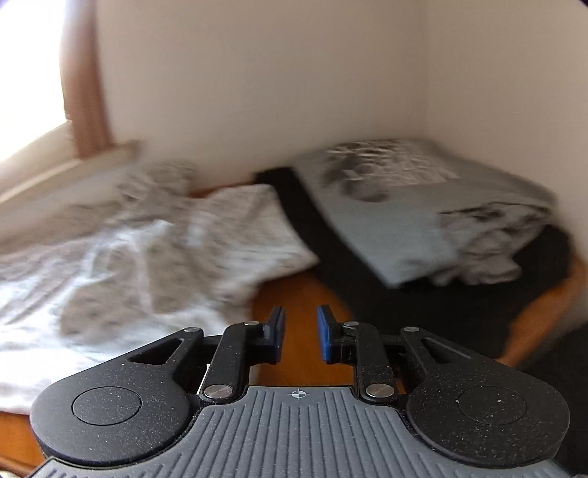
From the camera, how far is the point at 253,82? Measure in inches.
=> It's 15.0 inches away.
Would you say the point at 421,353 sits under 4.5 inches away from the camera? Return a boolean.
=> True
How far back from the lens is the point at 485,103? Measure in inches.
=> I'd say 14.1 inches.
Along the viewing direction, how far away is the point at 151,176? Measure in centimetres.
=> It's 40.1 centimetres away.
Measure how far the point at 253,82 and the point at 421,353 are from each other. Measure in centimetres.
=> About 43.9 centimetres apart.
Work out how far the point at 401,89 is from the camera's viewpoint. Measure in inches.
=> Looks like 18.3 inches.
